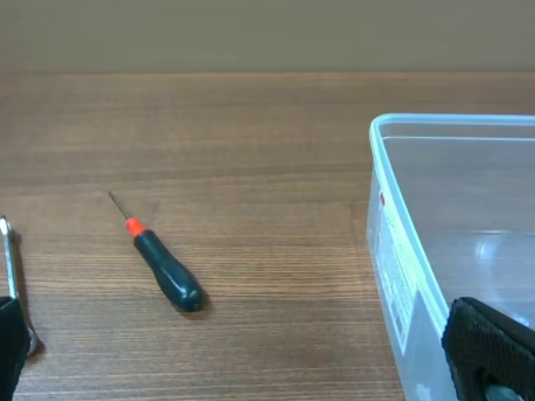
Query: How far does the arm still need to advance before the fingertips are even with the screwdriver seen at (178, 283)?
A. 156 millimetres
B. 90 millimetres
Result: A
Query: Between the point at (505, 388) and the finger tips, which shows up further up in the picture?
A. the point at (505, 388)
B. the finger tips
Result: B
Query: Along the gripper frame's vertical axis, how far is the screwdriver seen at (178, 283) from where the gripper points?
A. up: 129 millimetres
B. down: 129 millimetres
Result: B
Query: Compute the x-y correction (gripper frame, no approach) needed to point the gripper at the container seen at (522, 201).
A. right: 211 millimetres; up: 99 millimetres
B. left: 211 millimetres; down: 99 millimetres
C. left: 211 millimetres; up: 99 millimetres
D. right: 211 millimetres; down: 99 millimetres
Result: D
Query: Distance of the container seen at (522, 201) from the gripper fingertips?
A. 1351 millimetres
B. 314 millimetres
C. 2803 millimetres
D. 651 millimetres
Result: B
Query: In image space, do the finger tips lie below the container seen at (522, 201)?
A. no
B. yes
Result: B
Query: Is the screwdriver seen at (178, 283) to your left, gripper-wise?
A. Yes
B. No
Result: A
